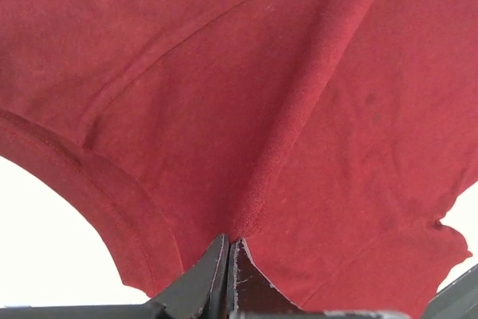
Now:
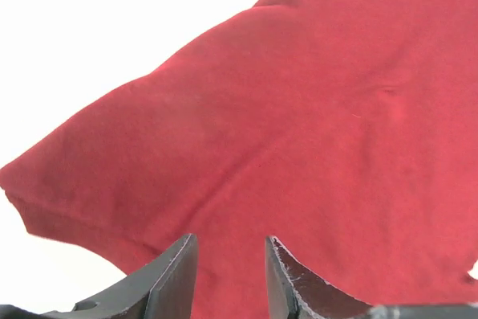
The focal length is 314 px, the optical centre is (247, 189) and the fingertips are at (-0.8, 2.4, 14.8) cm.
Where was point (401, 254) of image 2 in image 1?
[363, 191]
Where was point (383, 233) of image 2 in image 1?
[343, 166]
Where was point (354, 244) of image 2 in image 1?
[310, 175]
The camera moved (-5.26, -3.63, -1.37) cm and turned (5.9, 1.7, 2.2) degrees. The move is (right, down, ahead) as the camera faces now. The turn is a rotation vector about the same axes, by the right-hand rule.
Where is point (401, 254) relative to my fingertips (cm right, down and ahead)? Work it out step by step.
In image 1: (363, 191)
Lens distortion: small
Without the rotation = (363, 191) rotated by (-5.9, -1.7, -2.2) degrees = (354, 219)
Parallax in x = 354 − 401 = -47 px
Pixels from centre = 354 − 247 = 107 px
Depth = (focal length × move right − pixels from centre × move ahead) / parallax = (314 × (-5.26) − 107 × (-1.37)) / (-47) = (-1651.64 − (-146.59)) / (-47) = -1505.05 / (-47) = 32.0 cm
Right of the camera ≈ 15.8 cm
Down from the camera ≈ 6.7 cm
Offset = (right, down, depth) − fingertips = (15.8, 6.7, 32.0) − (-0.8, 2.4, 14.8) = (16.6, 4.3, 17.2) cm
Between the fingers? no
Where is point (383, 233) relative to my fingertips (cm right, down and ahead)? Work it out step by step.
In image 1: (343, 166)
Lens distortion: small
Without the rotation = (343, 166) rotated by (-5.9, -1.7, -2.2) degrees = (332, 195)
Parallax in x = 332 − 383 = -51 px
Pixels from centre = 332 − 247 = 85 px
Depth = (focal length × move right − pixels from centre × move ahead) / parallax = (314 × (-5.26) − 85 × (-1.37)) / (-51) = (-1651.64 − (-116.45)) / (-51) = -1535.19 / (-51) = 30.1 cm
Right of the camera = (x − centre x) × depth / focal length = (383 − 247) × 30.1 / 314 = 13.0 cm
Down from the camera = (y − centre y) × depth / focal length = (233 − 189) × 30.1 / 314 = 4.2 cm
Offset = (right, down, depth) − fingertips = (13.0, 4.2, 30.1) − (-0.8, 2.4, 14.8) = (13.8, 1.8, 15.3) cm
Between the fingers? no
